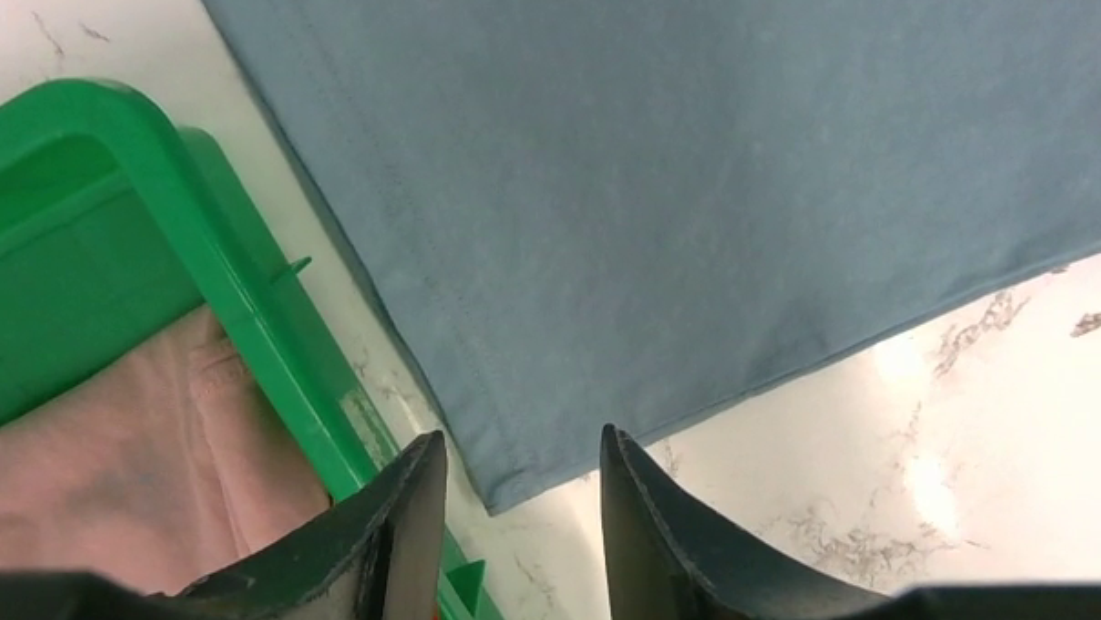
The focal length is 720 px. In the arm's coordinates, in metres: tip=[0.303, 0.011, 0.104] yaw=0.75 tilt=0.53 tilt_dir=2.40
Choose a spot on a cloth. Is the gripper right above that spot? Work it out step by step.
Cloth: at (640, 166)
Where the gripper would land: (536, 317)
Offset right in the picture ≈ 0.032 m
Offset up in the picture ≈ 0.048 m
Picture right, in the arm's axes = (cos(yaw), sin(yaw)) = (cos(0.75), sin(0.75)) = (0.732, 0.682)
Picture up, in the arm's axes = (-sin(yaw), cos(yaw)) = (-0.682, 0.732)
Move = offset right × picture right + offset up × picture up = 0.032 × (0.732, 0.682) + 0.048 × (-0.682, 0.732) = (-0.009, 0.057) m
Goal = tip + move = (0.303, 0.011) + (-0.009, 0.057) = (0.294, 0.068) m
Distance to move = √((-0.009)² + 0.057²) = 0.058 m
Lined up (within 0.02 m)? 0.058 ≥ 0.02, so no
